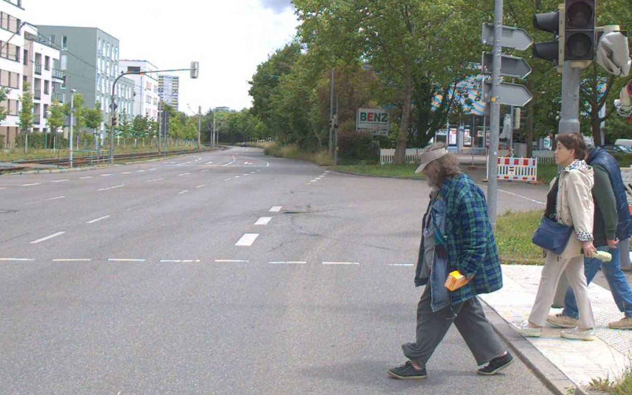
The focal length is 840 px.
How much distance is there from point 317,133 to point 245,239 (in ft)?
162

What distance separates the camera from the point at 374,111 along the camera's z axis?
55.0 meters

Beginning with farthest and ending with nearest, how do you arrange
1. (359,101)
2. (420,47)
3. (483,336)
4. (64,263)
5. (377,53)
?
(359,101) > (377,53) > (420,47) > (64,263) > (483,336)

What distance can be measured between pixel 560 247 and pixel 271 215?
11353 millimetres

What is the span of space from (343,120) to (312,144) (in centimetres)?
1225

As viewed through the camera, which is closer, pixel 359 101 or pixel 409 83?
pixel 409 83

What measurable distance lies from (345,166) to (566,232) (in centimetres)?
4041

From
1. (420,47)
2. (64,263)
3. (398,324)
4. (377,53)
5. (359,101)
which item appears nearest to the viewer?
(398,324)

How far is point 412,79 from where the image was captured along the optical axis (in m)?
54.6

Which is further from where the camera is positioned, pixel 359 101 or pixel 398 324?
pixel 359 101

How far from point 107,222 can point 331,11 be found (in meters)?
27.3

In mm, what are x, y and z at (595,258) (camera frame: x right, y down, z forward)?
(2257, 469, 6762)

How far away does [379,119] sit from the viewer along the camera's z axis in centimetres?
5505

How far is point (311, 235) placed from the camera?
46.4 ft

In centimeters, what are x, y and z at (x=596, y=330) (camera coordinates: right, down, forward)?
(221, 100, 663)

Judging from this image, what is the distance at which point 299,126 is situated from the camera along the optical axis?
74212 mm

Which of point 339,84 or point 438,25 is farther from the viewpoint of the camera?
point 339,84

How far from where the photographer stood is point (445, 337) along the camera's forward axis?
5.62 m

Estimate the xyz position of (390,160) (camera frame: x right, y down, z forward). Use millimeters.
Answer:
(4410, -2060, 49348)

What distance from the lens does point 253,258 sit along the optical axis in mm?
11387

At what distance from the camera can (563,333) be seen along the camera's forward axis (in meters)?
6.71

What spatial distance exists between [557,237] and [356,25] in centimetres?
3743

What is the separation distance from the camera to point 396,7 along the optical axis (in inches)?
1897
